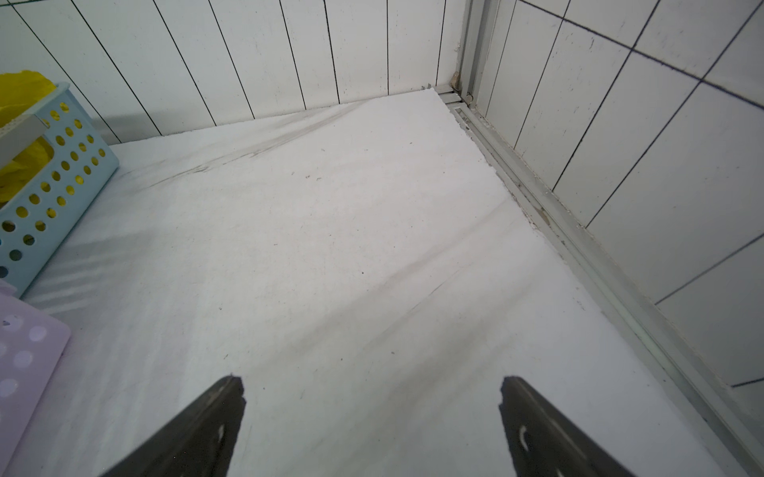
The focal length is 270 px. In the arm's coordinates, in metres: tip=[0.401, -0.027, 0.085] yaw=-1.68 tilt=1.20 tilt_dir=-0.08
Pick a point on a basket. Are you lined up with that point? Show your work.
Basket: at (70, 183)
Where the gripper would land if it went straight down: (381, 429)
Error right in the picture ~ -0.293 m
Error up in the picture ~ 0.179 m
Picture right, in the arm's axes = (cos(yaw), sin(yaw)) = (cos(-1.68), sin(-1.68)) = (-0.109, -0.994)
Picture up, in the arm's axes = (-sin(yaw), cos(yaw)) = (0.994, -0.109)
Move = error right * picture right + error up * picture up = -0.293 * (-0.109, -0.994) + 0.179 * (0.994, -0.109) = (0.210, 0.272) m
Goal = tip + move = (0.401, -0.027) + (0.210, 0.272) = (0.611, 0.245) m
Distance to move = sqrt(0.210**2 + 0.272**2) = 0.344 m
Lined up (within 0.02 m)? 0.344 >= 0.02, so no
